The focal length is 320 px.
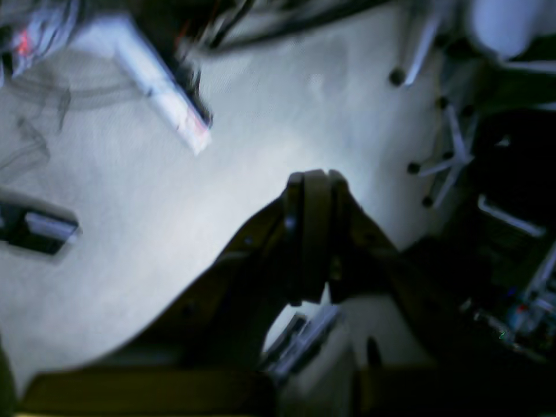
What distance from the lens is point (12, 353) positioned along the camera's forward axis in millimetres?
788

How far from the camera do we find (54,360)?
0.853 m

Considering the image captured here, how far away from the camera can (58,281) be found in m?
0.780

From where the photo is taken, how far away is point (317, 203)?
0.307 ft

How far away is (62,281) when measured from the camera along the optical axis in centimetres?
78.7

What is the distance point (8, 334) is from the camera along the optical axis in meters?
0.766
